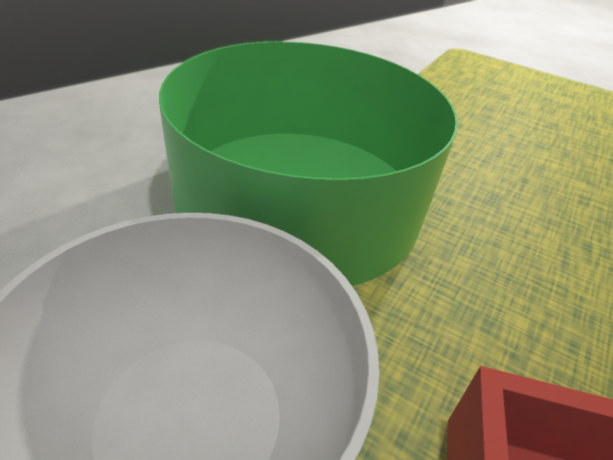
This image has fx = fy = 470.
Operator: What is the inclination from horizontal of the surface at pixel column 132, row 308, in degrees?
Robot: 53 deg
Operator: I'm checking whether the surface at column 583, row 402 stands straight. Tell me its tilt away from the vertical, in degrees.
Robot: 90 deg
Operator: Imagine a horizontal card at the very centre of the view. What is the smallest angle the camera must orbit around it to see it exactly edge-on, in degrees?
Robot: 41 deg
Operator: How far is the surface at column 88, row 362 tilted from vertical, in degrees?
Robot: 42 deg
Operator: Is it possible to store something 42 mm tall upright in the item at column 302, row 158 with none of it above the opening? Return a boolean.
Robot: True
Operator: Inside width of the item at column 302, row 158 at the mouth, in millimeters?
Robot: 139 mm
